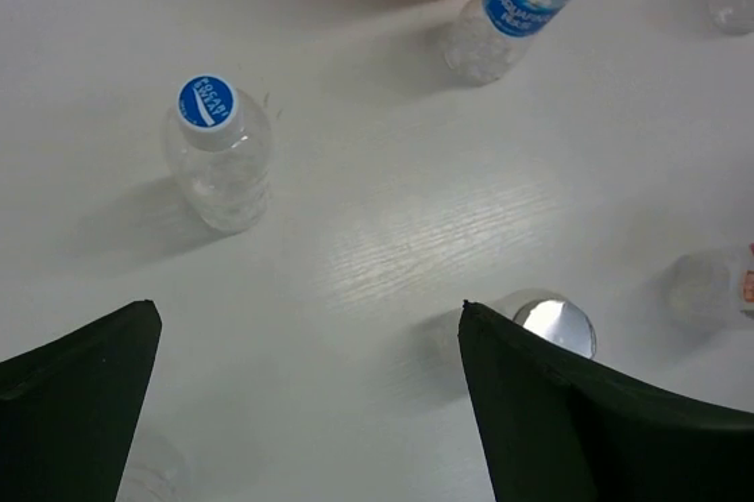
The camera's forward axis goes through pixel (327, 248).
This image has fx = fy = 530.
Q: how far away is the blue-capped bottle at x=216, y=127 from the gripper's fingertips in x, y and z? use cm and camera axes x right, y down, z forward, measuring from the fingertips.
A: (-4.4, -7.4, 9.1)
